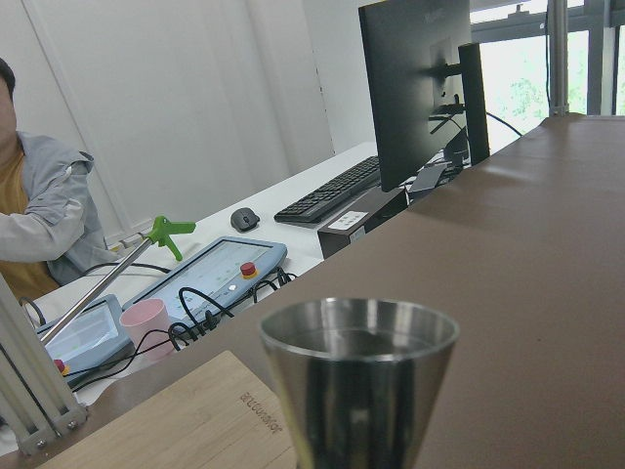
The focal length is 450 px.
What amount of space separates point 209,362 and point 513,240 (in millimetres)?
447

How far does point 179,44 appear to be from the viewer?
7.863 ft

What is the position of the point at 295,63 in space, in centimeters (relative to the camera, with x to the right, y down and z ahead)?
(-8.6, -84.3, 221.3)

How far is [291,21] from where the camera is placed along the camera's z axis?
83.15 inches

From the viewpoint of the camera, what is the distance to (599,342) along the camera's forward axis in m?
0.45

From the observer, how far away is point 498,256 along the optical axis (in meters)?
0.62

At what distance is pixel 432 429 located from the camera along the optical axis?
404mm

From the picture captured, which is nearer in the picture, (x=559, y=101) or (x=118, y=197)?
(x=559, y=101)

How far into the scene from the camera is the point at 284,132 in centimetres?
249.6

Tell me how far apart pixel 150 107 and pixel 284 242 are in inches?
66.40

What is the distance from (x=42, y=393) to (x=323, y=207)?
30.01 inches

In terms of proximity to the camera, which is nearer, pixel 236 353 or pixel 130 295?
pixel 236 353

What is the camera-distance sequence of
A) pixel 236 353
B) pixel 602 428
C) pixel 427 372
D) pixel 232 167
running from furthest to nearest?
1. pixel 232 167
2. pixel 236 353
3. pixel 602 428
4. pixel 427 372

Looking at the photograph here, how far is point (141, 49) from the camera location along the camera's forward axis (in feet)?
7.51

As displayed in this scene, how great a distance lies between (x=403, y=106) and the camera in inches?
32.67

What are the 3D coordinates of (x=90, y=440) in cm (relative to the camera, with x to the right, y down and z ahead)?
(-22.7, 20.7, 46.1)

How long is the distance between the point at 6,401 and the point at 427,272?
510mm

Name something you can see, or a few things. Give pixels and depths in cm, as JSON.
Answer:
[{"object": "conical polished steel jigger", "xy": [357, 380], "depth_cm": 9.5}]
